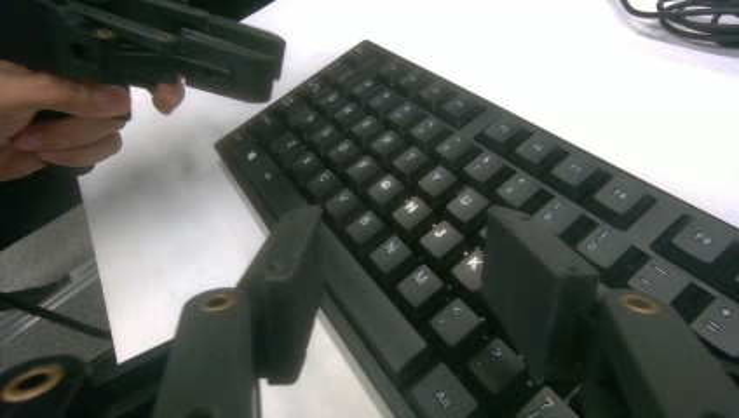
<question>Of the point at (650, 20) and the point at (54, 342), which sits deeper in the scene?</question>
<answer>The point at (54, 342).</answer>
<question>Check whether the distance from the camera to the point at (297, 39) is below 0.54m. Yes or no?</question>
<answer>Yes.</answer>
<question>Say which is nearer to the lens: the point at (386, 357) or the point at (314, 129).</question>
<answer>The point at (386, 357).</answer>
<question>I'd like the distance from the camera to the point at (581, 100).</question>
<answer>0.205m.</answer>
